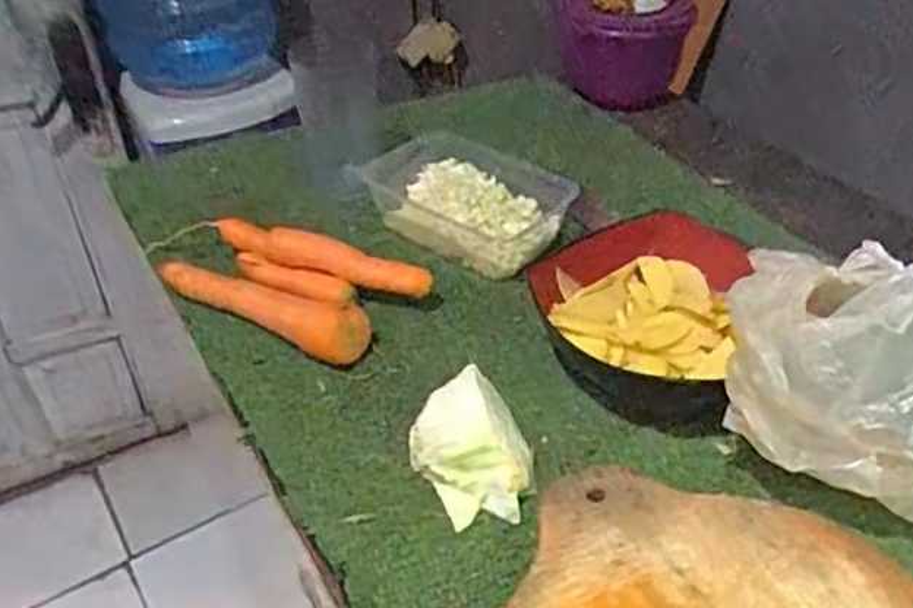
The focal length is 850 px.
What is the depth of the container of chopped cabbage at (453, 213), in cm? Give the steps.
Endpoints: (369, 161), (549, 246)
Physical span: about 17.7 cm
Span in pixels = sqrt((549 - 369)^2 + (246 - 161)^2) = 199 px
Distance from the camera = focal length * physical span / span in pixels = 850 * 17.7 / 199 = 75.6 cm
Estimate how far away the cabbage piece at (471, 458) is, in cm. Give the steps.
Endpoints: (431, 395), (519, 524)
Physical span: about 9.4 cm
Span in pixels = sqrt((519 - 431)^2 + (524 - 395)^2) = 156 px
Distance from the camera = focal length * physical span / span in pixels = 850 * 9.4 / 156 = 51.2 cm
